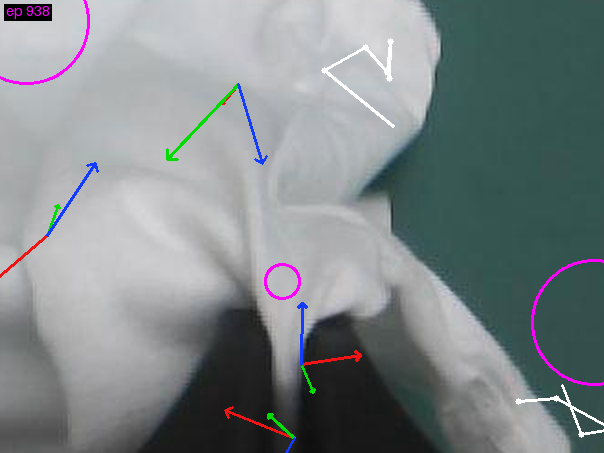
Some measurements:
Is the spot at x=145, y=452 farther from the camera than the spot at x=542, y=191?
no

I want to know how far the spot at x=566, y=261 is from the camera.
321 mm

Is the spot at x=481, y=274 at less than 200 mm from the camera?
no

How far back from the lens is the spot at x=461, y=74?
329 mm

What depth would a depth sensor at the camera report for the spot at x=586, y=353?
317 mm

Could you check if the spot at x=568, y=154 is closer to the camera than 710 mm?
yes

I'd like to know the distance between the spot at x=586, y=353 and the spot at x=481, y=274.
43 mm

